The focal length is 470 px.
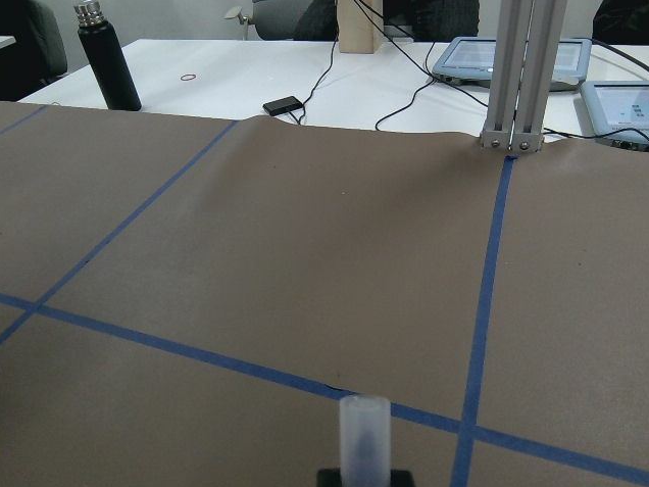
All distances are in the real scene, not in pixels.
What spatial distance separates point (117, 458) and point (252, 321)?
0.142 metres

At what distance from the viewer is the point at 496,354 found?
35.7 cm

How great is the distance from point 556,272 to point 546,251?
0.027 metres

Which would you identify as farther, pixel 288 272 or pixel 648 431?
pixel 288 272

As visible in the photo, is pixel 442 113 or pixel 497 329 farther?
pixel 442 113

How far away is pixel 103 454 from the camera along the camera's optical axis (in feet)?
1.079

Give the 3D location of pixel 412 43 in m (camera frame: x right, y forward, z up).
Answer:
(0.231, 1.229, 0.523)

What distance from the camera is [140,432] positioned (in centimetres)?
34.0

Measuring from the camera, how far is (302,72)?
1146 mm

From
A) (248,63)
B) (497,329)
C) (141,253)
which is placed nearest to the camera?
(497,329)

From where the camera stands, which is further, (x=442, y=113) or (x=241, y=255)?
(x=442, y=113)

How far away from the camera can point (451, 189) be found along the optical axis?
52.7 centimetres

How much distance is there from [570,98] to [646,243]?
569 mm

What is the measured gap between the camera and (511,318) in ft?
1.253

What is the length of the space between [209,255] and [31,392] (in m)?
0.192

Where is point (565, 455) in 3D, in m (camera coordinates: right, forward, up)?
(0.152, 0.295, -0.133)

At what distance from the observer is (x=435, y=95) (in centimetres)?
97.1

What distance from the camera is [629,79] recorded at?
928 millimetres

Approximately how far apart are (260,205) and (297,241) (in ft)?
0.277

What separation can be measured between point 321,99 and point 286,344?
2.445 feet

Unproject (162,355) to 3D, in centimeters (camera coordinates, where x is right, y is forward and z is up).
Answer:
(-13.4, 39.1, -9.3)

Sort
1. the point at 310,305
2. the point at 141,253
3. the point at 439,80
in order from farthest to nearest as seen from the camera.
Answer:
1. the point at 439,80
2. the point at 141,253
3. the point at 310,305

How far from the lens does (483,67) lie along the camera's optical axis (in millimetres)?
980
